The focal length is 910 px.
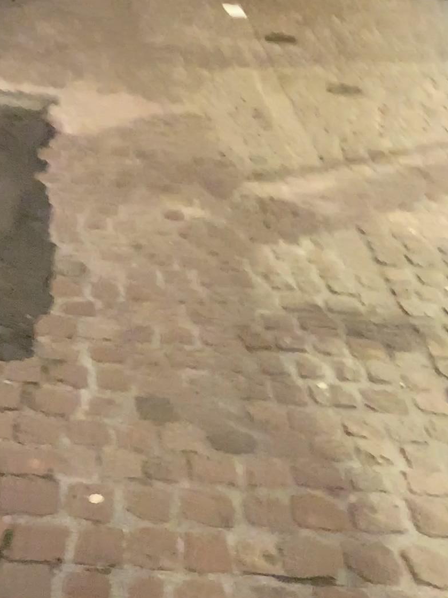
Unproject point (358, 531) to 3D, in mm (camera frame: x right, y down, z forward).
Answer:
(260, 451, 1783)

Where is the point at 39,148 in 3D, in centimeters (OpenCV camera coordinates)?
(-66, -54, 325)

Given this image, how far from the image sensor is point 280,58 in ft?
15.8

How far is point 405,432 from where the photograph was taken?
210 cm

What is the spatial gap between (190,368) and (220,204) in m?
1.01

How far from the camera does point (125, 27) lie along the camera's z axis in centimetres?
489

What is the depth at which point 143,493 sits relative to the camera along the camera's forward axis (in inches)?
69.7

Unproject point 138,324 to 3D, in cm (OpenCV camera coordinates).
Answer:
(-22, 7, 232)

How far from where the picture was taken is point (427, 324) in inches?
100

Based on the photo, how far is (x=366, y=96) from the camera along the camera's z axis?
4.40 metres

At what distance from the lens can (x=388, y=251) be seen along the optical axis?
2923 mm

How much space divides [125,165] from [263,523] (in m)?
1.78

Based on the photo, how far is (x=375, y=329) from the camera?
2489mm

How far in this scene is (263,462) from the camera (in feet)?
6.28
